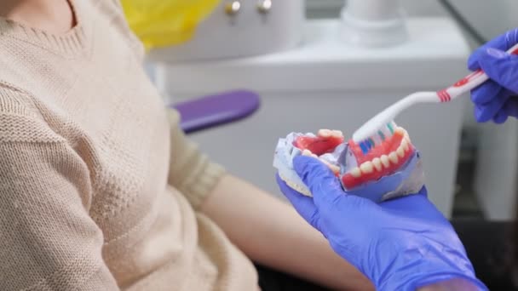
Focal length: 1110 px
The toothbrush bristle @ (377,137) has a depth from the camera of 83.9 cm.
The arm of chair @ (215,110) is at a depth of 113.9 cm.
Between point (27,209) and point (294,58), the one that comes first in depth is point (27,209).
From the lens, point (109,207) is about 88.4 cm away.
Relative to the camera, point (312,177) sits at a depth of 82.6 cm.
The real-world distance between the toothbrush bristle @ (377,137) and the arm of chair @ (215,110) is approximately 33.0 cm.
